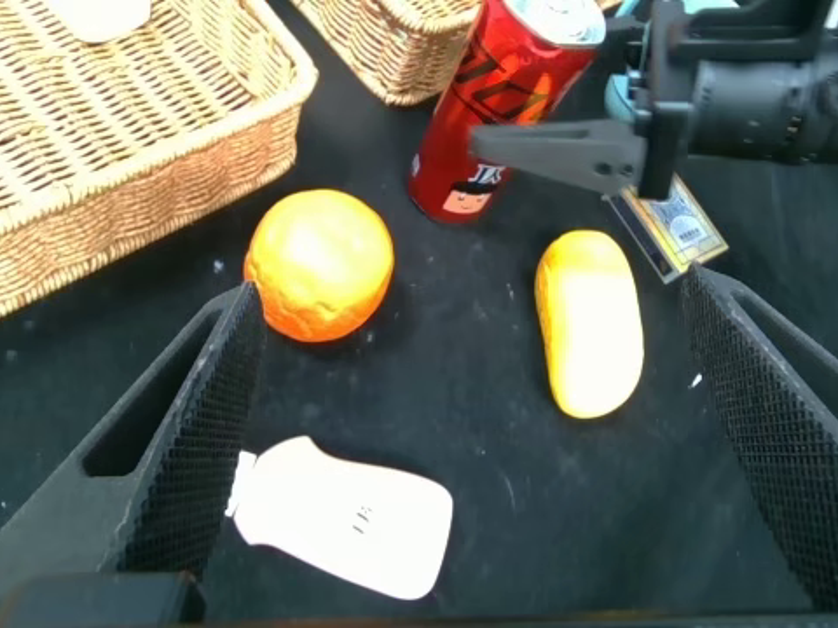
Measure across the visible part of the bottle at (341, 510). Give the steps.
Physical span ~ 4.8 cm
Opposite edges: (321, 569), (358, 462)
Span in the image = sqrt((358 - 321)**2 + (569 - 462)**2) = 113 px
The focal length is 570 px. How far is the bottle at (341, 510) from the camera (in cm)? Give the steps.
Distance from the camera = focal length * physical span / span in the image = 570 * 4.8 / 113 = 24.2 cm
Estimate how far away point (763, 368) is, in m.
0.095
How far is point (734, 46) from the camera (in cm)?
23.9
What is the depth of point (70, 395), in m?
0.257
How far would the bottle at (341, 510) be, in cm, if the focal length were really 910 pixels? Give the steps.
Distance from the camera = focal length * physical span / span in the image = 910 * 4.8 / 113 = 38.7 cm
